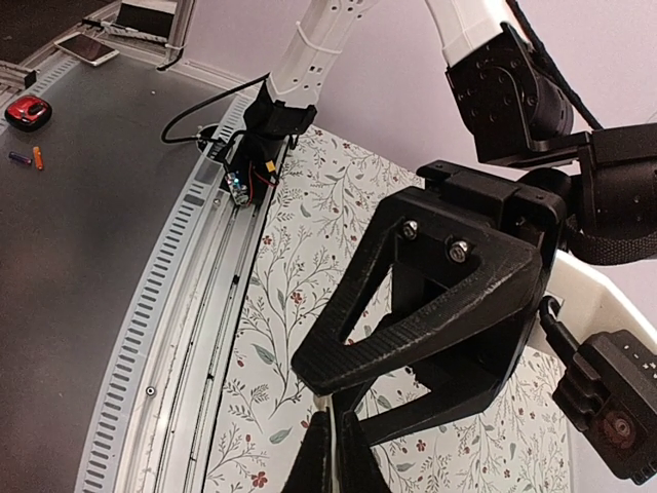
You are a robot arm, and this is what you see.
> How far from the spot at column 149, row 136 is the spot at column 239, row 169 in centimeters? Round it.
16 centimeters
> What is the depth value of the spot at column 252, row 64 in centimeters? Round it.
64 centimeters
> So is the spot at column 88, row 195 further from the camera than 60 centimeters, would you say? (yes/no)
no
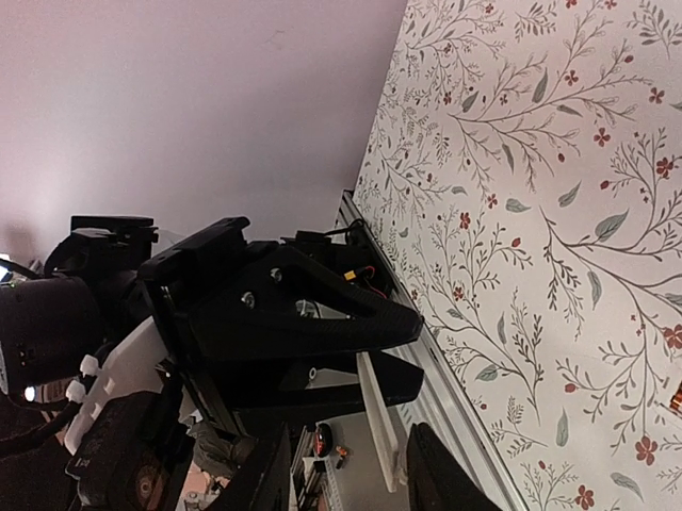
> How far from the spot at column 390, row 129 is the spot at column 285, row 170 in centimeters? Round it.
24 centimeters
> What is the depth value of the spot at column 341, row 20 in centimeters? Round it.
57 centimeters
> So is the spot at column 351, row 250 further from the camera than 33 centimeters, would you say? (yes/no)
yes
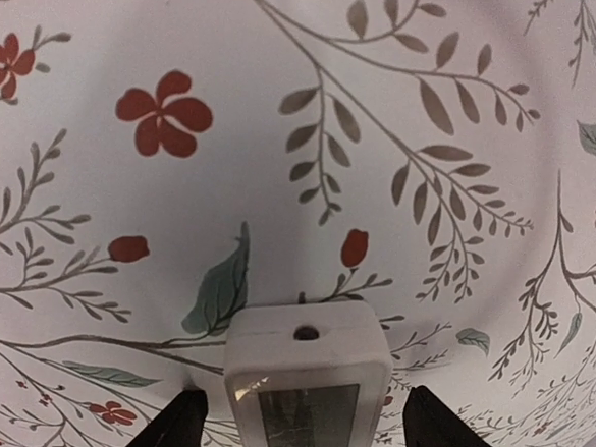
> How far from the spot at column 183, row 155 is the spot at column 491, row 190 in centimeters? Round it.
7 centimeters
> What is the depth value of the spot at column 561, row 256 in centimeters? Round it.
9 centimeters
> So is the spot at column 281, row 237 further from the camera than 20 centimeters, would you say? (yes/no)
no
